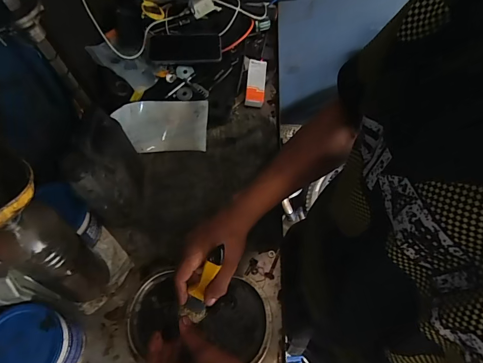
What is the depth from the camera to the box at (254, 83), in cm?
73.1
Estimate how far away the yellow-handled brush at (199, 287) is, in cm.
48.7
